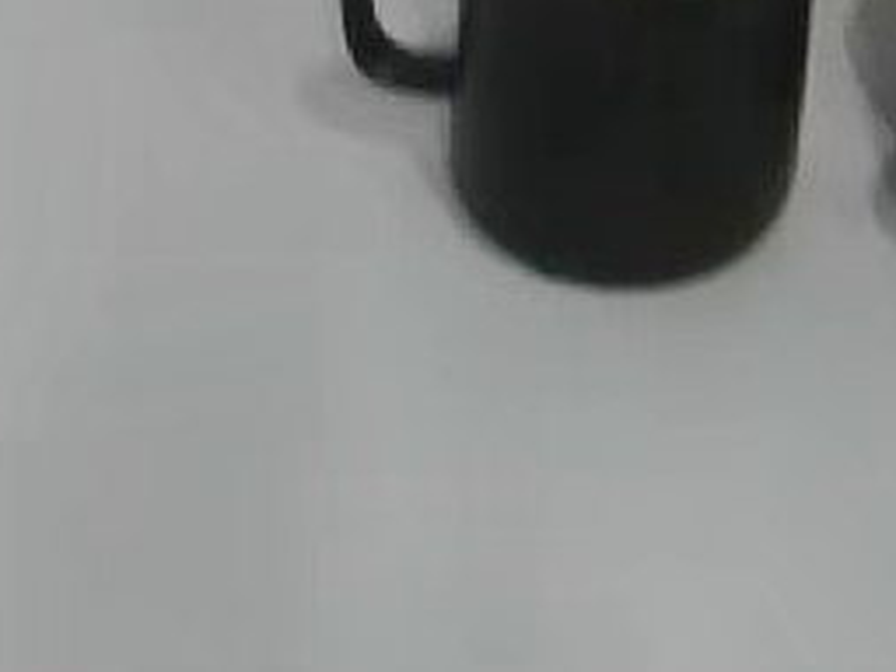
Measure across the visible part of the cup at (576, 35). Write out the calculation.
True span ≈ 11.5 cm
Endpoints: (348, 35), (806, 35)
Span in pixels = 806 − 348 = 458 px
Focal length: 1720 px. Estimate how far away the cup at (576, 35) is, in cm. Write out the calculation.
Distance from the camera = focal length × true span ÷ span in pixels = 1720 × 11.5 ÷ 458 = 43.2 cm
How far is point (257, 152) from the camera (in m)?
0.458
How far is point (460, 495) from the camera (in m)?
0.384
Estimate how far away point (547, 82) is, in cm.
40.5
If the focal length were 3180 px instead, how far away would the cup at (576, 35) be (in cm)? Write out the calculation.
Distance from the camera = focal length × true span ÷ span in pixels = 3180 × 11.5 ÷ 458 = 79.8 cm
